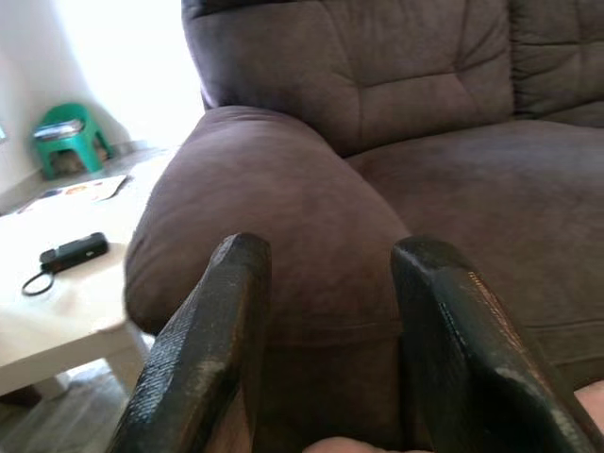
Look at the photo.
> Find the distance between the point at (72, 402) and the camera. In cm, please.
I'd estimate 85.2 cm.
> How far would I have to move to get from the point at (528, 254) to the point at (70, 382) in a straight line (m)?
About 1.003 m, straight-line.
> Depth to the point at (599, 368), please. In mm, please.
It's roughly 379 mm from the lens.
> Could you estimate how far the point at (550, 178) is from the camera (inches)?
I'd say 19.1 in.
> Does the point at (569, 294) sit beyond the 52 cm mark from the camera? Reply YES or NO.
NO
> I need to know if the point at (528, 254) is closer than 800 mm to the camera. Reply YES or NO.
YES
